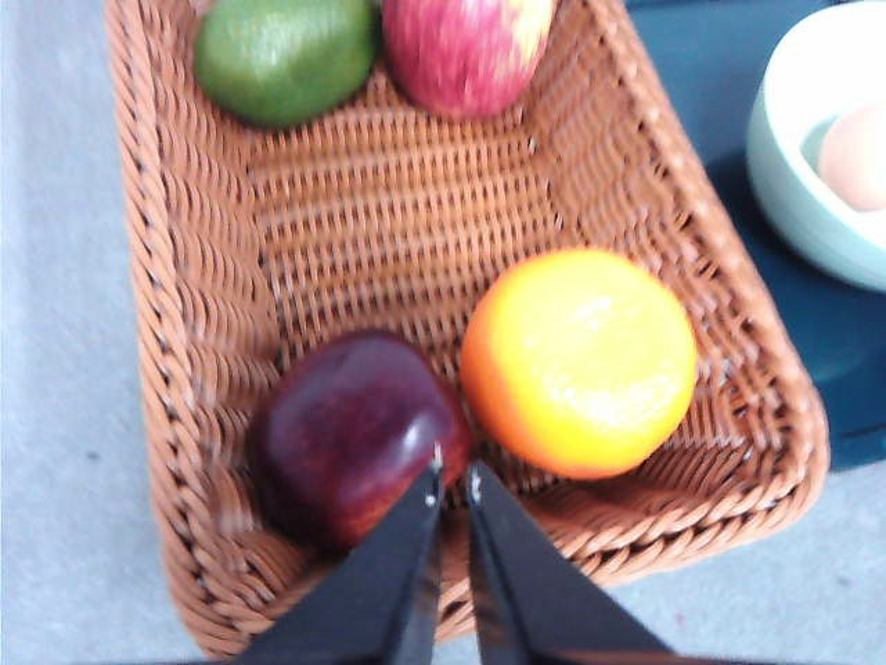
**Question:** Poking the egg near (x=853, y=146) so it moves away from the image's vertical centre line: left or right side?
**Answer:** left

**Question:** Which would survive longer if the image were gradually cropped from the left: the egg near (x=853, y=146) or the orange near (x=579, y=353)?
**Answer:** the egg

**Question:** A laser rangefinder at the camera fires one pulse that strikes both the red apple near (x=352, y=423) and the egg near (x=853, y=146). Does the reflection off the red apple come back earlier?
**Answer:** yes

**Question:** Quick one: tapping the orange near (x=579, y=353) to move it nearer the red apple. left or right side, as seen in the image?
**Answer:** right

